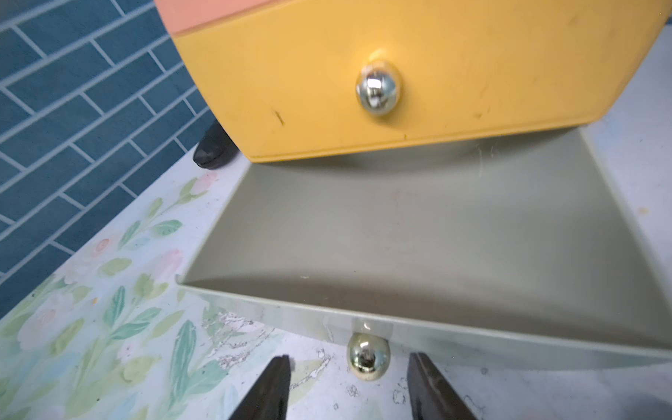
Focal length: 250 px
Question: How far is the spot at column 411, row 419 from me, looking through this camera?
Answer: Roughly 15.1 cm.

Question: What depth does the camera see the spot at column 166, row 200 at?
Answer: Roughly 38.9 cm.

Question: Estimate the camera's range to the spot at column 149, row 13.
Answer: Roughly 44.4 cm.

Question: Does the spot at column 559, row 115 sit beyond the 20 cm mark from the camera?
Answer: No.

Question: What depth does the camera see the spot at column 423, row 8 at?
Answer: Roughly 10.8 cm.

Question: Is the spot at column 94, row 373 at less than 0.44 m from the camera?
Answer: Yes.

